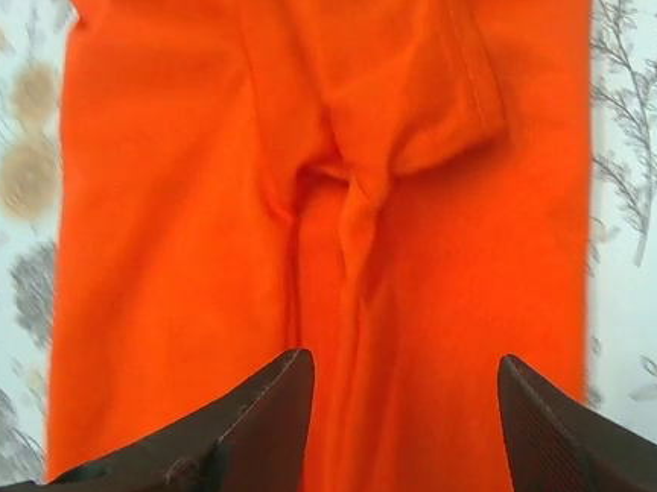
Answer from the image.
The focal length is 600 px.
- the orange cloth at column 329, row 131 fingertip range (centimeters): 10.4
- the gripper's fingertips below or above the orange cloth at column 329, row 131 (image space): below
